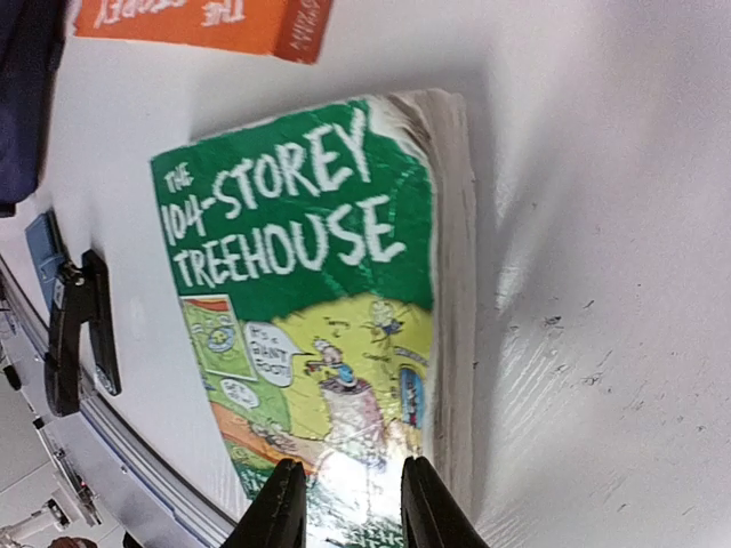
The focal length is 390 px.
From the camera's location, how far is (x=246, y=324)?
144mm

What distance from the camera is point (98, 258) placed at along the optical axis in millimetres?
248

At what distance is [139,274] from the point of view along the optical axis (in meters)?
0.223

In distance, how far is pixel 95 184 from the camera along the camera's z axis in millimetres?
224

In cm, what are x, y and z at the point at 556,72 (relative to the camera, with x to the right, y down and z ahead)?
(5.5, -5.6, 9.0)

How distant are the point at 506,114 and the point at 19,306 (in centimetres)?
66.7

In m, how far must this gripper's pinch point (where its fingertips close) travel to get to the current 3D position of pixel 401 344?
0.036

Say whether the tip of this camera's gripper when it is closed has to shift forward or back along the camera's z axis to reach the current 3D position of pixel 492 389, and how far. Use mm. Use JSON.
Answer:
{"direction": "forward", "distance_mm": 38}

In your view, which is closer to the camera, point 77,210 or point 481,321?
point 481,321

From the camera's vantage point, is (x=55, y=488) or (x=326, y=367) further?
(x=55, y=488)

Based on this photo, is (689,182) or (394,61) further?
(394,61)

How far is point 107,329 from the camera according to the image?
0.268m

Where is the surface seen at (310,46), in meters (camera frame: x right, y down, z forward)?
(-0.016, -0.076, 0.116)

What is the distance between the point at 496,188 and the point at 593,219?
30 millimetres

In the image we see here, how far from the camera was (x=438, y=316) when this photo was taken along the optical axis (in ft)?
0.327

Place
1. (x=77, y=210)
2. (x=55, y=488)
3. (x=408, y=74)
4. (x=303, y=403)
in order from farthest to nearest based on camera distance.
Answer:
(x=55, y=488), (x=77, y=210), (x=303, y=403), (x=408, y=74)

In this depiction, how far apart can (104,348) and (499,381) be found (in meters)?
0.304

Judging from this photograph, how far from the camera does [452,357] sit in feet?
0.365

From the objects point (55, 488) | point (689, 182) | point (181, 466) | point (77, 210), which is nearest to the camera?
point (689, 182)

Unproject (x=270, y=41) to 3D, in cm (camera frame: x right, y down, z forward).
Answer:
(-2.6, -7.1, 10.3)

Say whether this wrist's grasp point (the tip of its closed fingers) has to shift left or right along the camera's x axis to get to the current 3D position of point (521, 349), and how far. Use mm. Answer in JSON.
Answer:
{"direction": "right", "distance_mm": 52}

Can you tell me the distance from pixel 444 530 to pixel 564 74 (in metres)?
0.116

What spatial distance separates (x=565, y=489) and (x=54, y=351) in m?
0.345

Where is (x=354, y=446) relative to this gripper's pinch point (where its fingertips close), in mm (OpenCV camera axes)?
(-3, 12, 41)

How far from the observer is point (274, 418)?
0.156m

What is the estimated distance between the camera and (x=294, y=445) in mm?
155

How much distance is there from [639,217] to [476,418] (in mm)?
92
